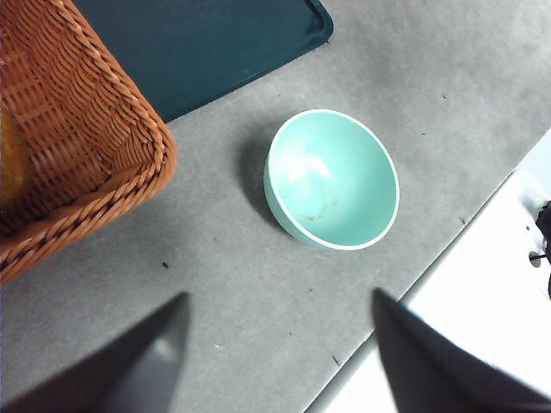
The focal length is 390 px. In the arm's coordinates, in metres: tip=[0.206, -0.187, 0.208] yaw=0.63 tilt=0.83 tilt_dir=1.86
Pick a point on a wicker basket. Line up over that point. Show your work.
Wicker basket: at (102, 150)
Going straight down, the gripper lands at: (194, 346)
Error right in the image ~ -0.082 m
Error up in the image ~ 0.132 m
Image right, in the arm's axes = (cos(yaw), sin(yaw)) = (cos(0.63), sin(0.63)) = (0.808, 0.589)
Image up, in the arm's axes = (-sin(yaw), cos(yaw)) = (-0.589, 0.808)
Move = error right * image right + error up * image up = -0.082 * (0.808, 0.589) + 0.132 * (-0.589, 0.808) = (-0.144, 0.058) m
New position = tip + move = (0.206, -0.187) + (-0.144, 0.058) = (0.062, -0.129) m
Length of the move = sqrt((-0.144)**2 + 0.058**2) = 0.155 m
Already lined up (within 0.02 m)? 0.155 >= 0.02, so no
